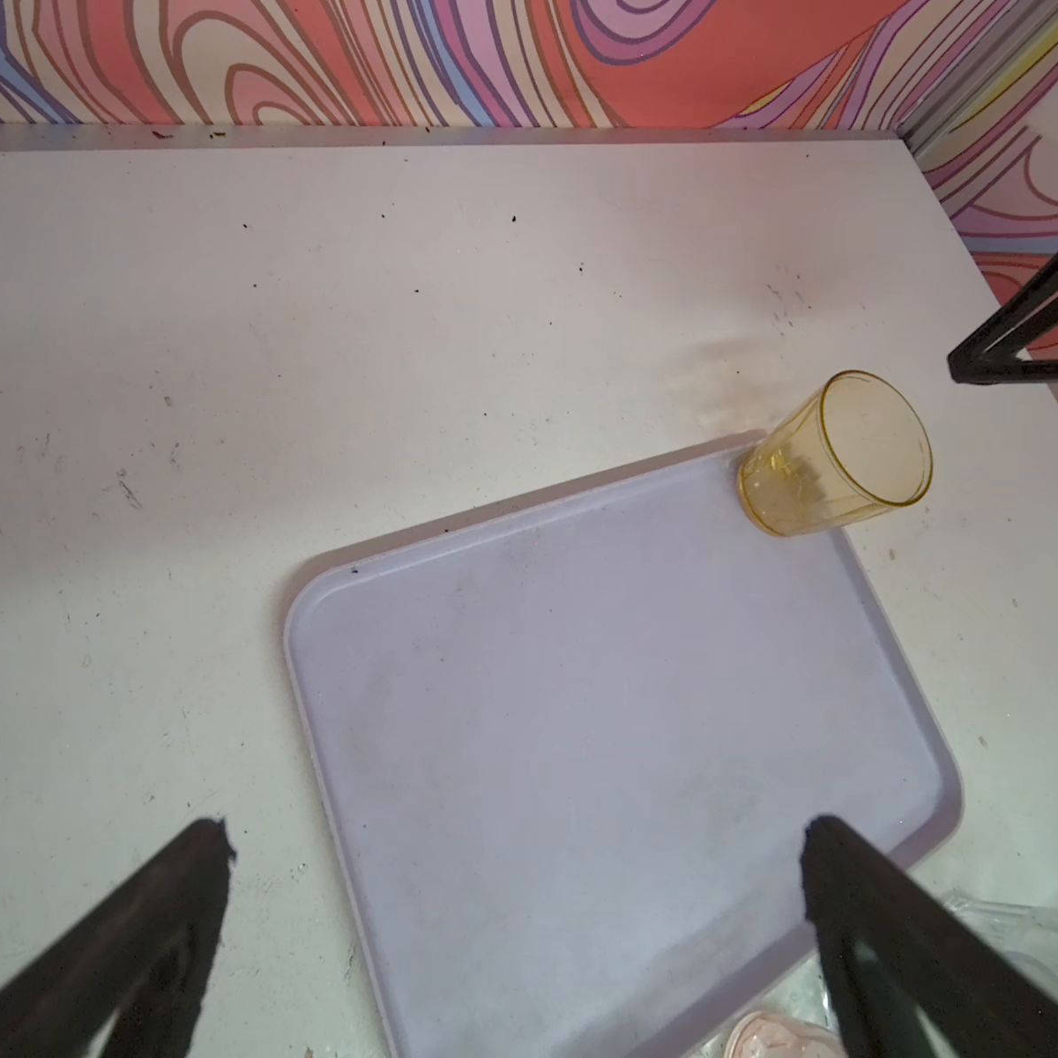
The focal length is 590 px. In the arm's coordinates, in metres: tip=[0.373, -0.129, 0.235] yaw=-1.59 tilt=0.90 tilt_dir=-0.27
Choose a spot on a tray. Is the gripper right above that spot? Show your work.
Tray: pixel (600, 685)
Going straight down, the gripper lands at: (368, 809)
Gap right in the image ≈ 0.127 m
Gap up in the image ≈ 0.059 m
Image right, in the arm's axes = (cos(yaw), sin(yaw)) = (cos(-1.59), sin(-1.59)) = (-0.019, -1.000)
Image up, in the arm's axes = (-sin(yaw), cos(yaw)) = (1.000, -0.019)
Move = gap right × image right + gap up × image up = 0.127 × (-0.019, -1.000) + 0.059 × (1.000, -0.019) = (0.057, -0.128) m
Target = tip + move = (0.373, -0.129) + (0.057, -0.128) = (0.430, -0.257) m
Distance to move = √(0.057² + (-0.128)²) = 0.140 m
Lined up (within 0.02 m)? 0.140 ≥ 0.02, so no
